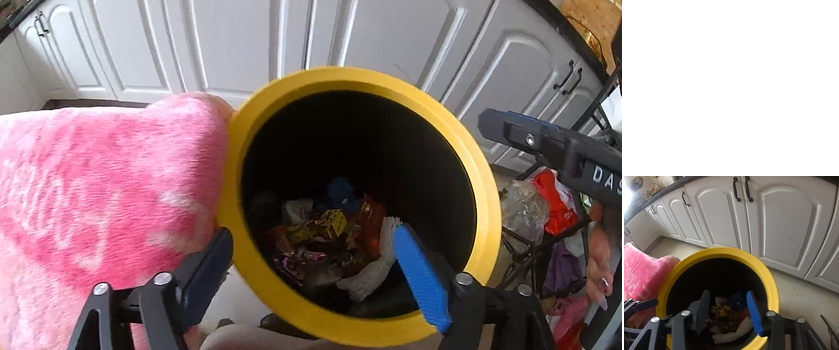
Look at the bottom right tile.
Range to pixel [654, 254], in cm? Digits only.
130.6
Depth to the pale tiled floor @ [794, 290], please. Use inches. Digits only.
24.1
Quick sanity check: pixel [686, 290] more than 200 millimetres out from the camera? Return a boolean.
True
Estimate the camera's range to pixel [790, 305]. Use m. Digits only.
0.560
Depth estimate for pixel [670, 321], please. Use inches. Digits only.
2.7
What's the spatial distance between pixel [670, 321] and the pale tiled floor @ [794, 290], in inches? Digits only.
29.3
